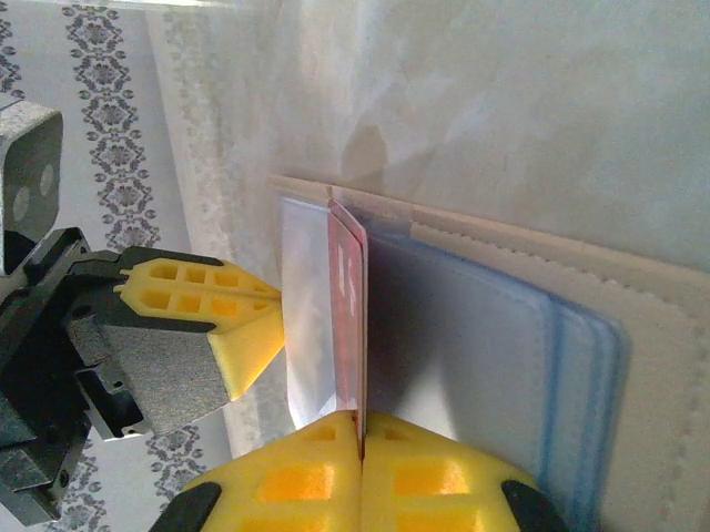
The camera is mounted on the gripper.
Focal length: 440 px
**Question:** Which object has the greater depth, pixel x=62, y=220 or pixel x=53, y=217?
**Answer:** pixel x=62, y=220

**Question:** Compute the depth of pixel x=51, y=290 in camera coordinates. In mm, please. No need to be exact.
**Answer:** 148

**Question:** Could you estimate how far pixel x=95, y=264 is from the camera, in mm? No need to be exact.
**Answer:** 164

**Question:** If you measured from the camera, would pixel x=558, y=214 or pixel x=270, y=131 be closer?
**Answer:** pixel x=558, y=214

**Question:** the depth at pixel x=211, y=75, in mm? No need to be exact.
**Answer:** 266

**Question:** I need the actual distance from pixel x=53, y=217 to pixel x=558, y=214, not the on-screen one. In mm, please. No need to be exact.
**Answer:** 168

